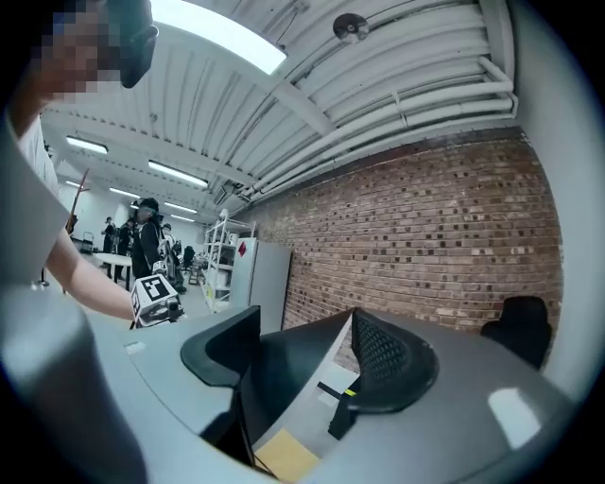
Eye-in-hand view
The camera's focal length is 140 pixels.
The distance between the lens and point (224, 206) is 3.9 m.
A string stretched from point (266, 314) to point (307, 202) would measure 1.5 m.
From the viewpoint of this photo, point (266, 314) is 1.6 m away.
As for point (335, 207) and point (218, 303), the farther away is point (218, 303).
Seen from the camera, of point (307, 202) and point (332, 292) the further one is point (307, 202).
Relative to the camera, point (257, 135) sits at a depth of 1.7 m.
